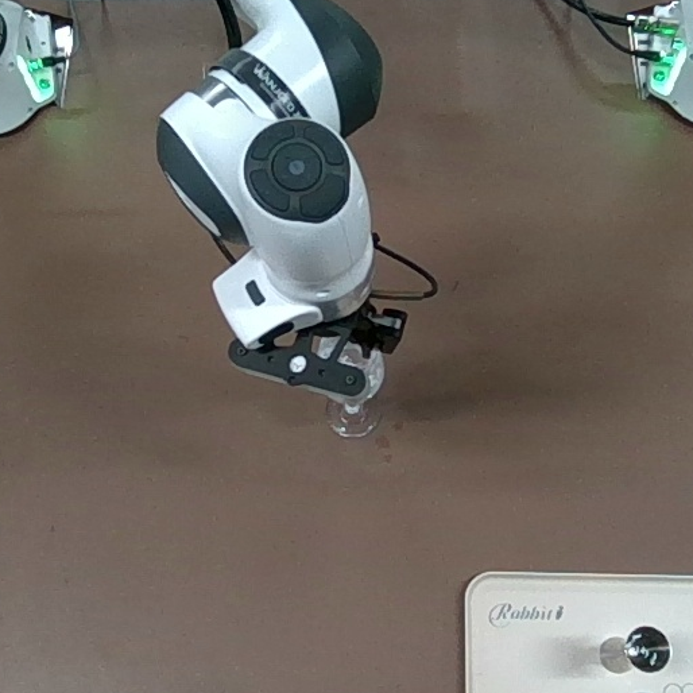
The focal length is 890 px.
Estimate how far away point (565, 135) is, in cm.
128.0
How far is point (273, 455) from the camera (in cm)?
112.0
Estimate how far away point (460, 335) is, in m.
1.173
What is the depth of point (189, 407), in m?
1.148
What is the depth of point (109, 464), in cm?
112.4
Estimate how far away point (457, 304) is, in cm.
118.6
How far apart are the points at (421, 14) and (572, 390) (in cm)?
63.7
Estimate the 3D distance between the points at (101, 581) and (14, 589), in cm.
10.6
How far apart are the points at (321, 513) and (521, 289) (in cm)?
40.3
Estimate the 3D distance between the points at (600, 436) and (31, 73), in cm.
95.0
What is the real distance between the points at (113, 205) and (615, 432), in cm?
75.0
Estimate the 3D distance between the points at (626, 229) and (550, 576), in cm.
49.6
